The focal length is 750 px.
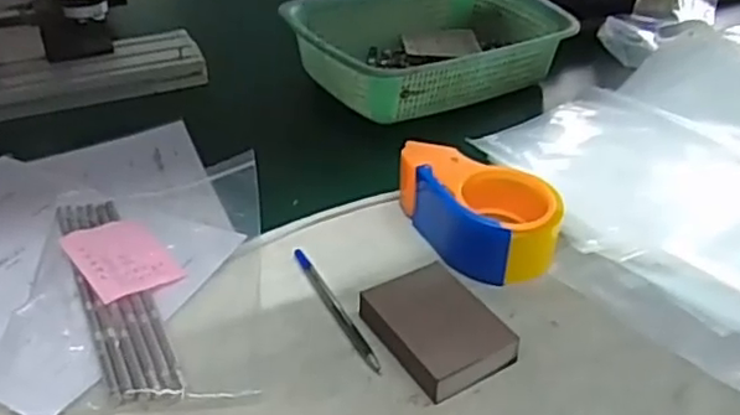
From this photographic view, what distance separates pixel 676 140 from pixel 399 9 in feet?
1.198

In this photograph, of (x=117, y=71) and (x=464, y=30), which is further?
(x=464, y=30)

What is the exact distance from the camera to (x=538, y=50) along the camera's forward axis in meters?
0.835

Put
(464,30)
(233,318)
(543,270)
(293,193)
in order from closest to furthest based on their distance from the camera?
(233,318)
(543,270)
(293,193)
(464,30)

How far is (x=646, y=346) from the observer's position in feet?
1.696

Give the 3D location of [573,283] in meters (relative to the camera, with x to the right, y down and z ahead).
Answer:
(0.159, 0.059, 0.578)

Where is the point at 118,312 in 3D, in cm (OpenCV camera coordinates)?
(-18.1, 7.6, 54.5)

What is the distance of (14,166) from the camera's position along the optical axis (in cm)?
73.2

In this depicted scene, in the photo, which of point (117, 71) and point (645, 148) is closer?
point (645, 148)

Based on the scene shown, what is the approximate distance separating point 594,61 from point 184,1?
0.669 meters

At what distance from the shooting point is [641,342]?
1.703ft

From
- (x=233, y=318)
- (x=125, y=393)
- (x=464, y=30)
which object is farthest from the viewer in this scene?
(x=464, y=30)

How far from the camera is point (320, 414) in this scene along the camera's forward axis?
474mm

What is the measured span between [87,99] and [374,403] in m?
0.523

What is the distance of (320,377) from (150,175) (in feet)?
1.028

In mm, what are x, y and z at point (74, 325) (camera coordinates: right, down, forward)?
(-210, 84, 538)

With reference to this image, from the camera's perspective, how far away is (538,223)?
0.585m

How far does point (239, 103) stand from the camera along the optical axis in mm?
861

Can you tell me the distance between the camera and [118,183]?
0.702 metres

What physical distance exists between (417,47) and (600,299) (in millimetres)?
433

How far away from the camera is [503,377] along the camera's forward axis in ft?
1.637

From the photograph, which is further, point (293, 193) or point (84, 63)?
point (84, 63)

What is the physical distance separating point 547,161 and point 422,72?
180 millimetres
